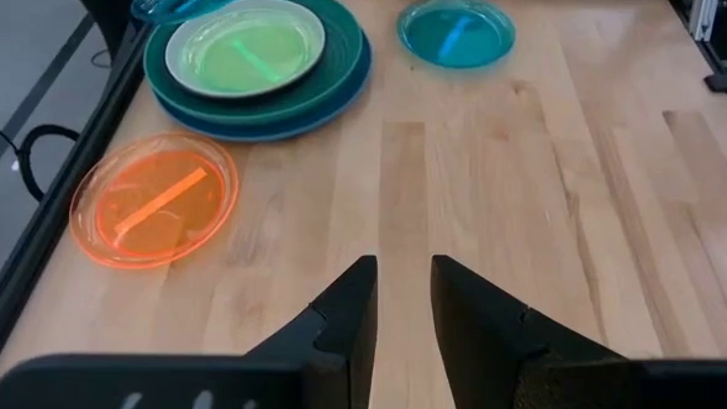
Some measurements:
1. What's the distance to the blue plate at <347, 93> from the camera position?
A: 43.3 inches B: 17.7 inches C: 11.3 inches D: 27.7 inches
B
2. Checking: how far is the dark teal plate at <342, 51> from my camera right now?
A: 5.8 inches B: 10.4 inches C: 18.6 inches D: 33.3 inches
C
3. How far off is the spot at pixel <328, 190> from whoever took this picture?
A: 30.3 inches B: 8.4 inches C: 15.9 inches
C
